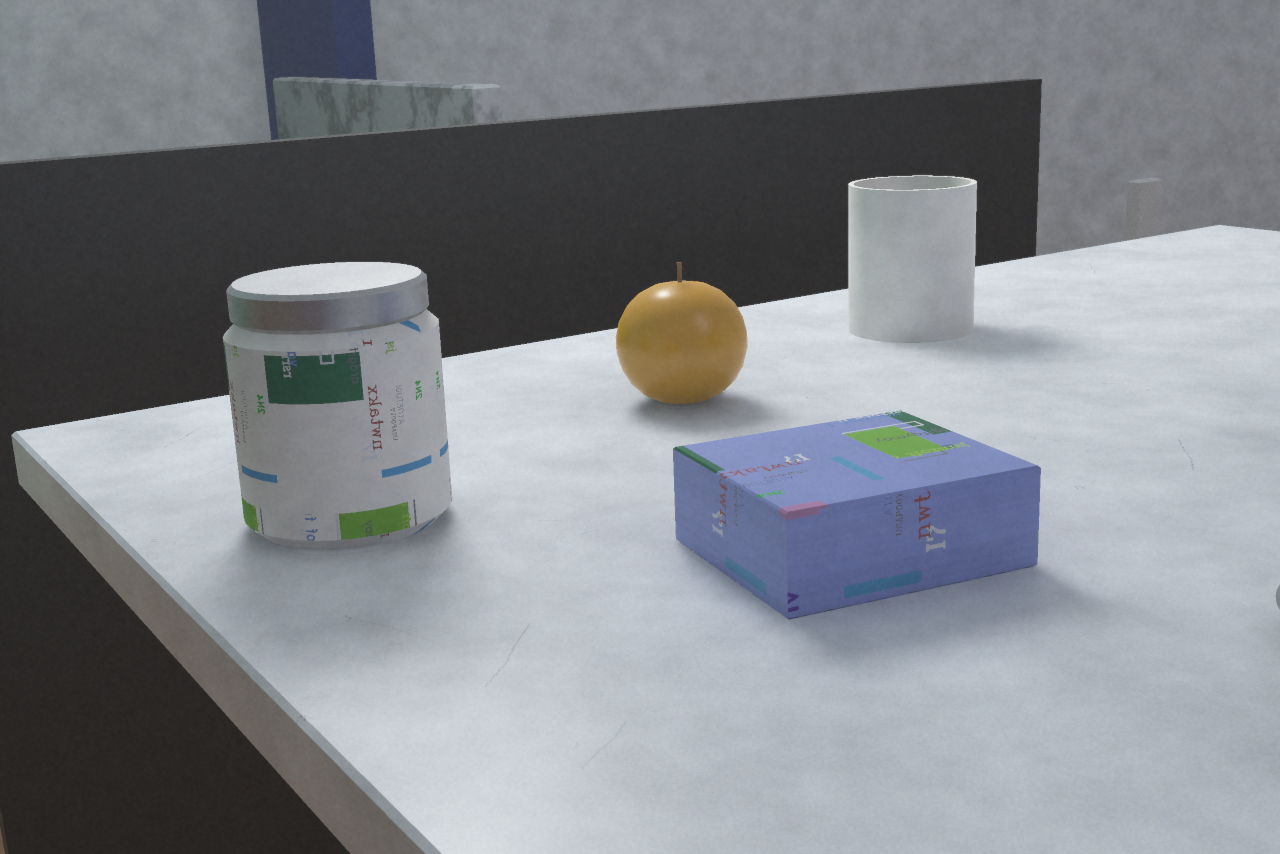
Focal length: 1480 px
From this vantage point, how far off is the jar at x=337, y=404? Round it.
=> 0.55 metres
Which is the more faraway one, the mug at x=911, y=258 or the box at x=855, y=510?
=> the mug
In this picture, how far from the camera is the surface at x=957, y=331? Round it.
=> 0.88 metres
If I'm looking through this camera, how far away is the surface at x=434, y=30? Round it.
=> 3.68 metres
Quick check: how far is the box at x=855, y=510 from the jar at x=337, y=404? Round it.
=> 0.20 metres
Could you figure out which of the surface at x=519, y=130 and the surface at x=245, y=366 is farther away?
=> the surface at x=519, y=130
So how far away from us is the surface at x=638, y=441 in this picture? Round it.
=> 0.70 metres
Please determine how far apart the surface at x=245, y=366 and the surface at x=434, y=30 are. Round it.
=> 3.29 metres
